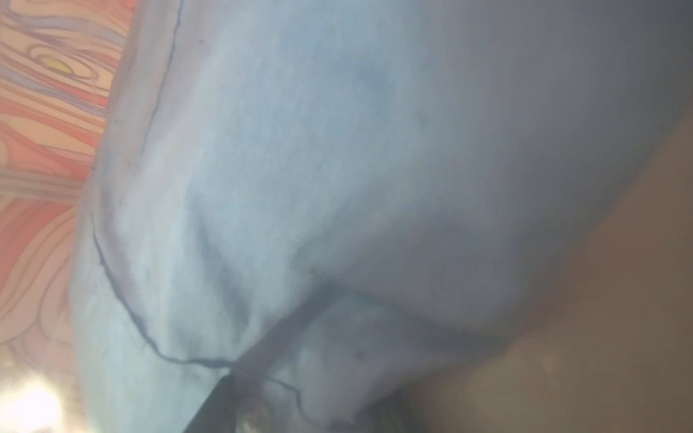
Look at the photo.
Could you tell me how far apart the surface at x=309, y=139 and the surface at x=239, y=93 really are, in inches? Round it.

1 inch

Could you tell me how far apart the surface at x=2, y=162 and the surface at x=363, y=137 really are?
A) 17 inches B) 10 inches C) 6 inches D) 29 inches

D

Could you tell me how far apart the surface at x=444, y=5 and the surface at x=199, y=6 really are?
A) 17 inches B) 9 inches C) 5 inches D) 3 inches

D

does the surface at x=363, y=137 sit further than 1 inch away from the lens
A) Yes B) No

A

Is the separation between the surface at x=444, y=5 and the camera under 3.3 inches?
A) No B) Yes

B

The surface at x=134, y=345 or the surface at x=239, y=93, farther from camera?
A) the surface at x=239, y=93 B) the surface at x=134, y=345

B

